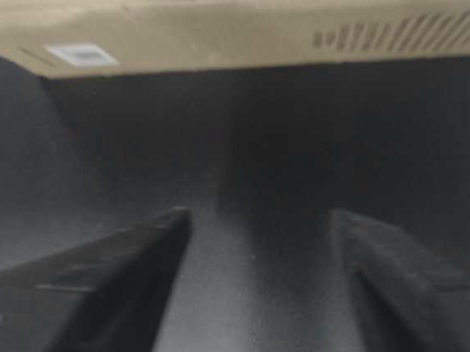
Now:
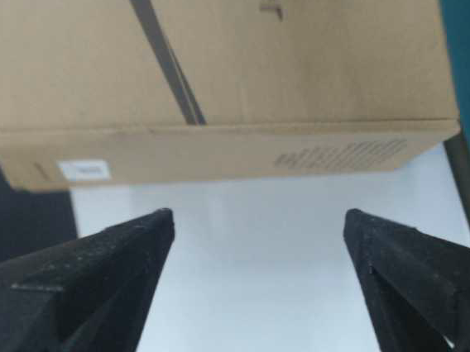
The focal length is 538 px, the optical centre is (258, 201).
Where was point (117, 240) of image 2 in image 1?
on the gripper
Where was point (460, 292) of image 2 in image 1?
on the gripper
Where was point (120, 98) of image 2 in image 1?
out of view
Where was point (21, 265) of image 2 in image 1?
on the gripper
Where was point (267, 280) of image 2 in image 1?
out of view
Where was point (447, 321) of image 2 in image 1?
on the gripper
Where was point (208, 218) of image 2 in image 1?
out of view
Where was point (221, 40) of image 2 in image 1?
out of view
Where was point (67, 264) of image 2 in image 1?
on the gripper
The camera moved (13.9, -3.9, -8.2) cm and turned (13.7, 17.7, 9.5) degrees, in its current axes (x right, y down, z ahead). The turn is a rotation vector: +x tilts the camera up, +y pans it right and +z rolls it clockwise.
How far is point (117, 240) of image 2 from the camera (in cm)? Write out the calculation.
Match in image 1: it moves with the camera, so can't triangulate
Depth by eye ≈ 11.9 cm
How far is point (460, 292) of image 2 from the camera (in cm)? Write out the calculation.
Match in image 1: it moves with the camera, so can't triangulate
Depth by eye ≈ 8.8 cm
